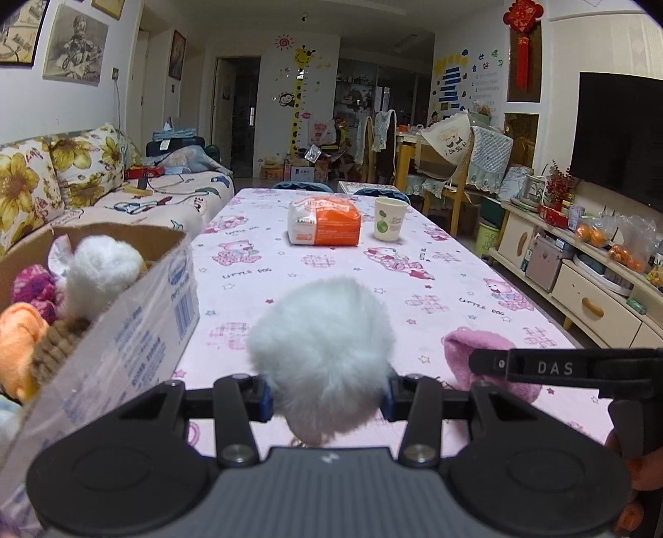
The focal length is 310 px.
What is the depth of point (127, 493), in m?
0.039
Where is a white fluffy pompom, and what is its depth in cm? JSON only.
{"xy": [104, 266], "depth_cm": 15.7}
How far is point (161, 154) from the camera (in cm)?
166.7
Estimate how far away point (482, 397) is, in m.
0.082
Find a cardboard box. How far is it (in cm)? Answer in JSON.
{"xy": [132, 348], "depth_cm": 16.9}
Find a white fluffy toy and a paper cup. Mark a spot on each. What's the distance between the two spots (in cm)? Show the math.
White fluffy toy: at (321, 348), depth ≈ 10.9 cm
Paper cup: at (390, 212), depth ≈ 58.4 cm
Offset across the image ≈ 21.2 cm
Depth offset = 58.4 - 10.9 = 47.5 cm
Total distance = √(offset across the image² + depth offset²) = √(21.2² + 47.5²) = 52.0 cm
